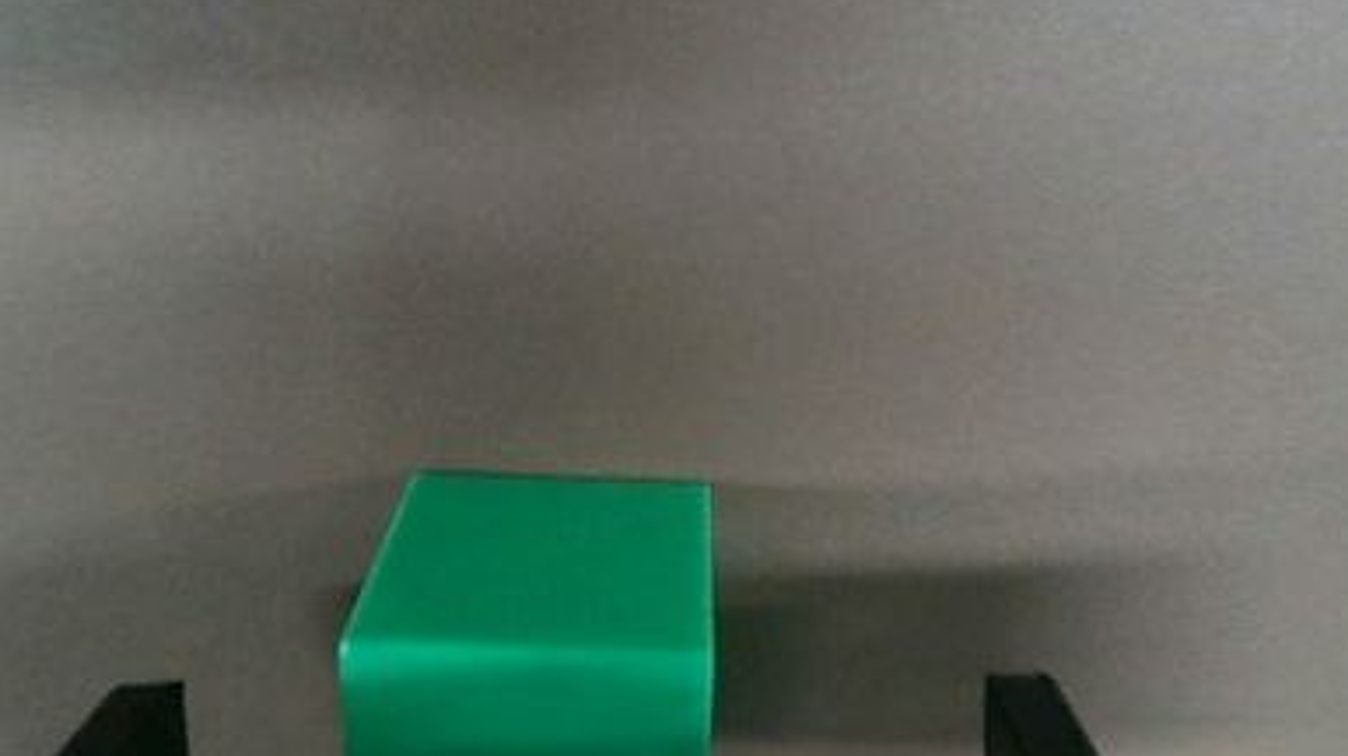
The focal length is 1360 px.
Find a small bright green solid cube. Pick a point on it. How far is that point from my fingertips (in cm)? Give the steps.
Where the fingertips would meet: at (588, 701), depth ≈ 16.4 cm
Small bright green solid cube: at (533, 624), depth ≈ 13.2 cm
Forward = object depth - fingertip depth = 13.2 - 16.4 = -3.2 cm
Right of the fingertips ≈ -0.3 cm
Down from the fingertips ≈ -1.9 cm
Total distance = sqrt(forward^2 + right^2 + down^2) = sqrt((-3.2)^2 + (-0.3)^2 + (-1.9)^2) = 3.7 cm
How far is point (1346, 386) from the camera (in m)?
0.150
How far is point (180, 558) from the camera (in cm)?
15.9
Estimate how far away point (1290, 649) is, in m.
0.160
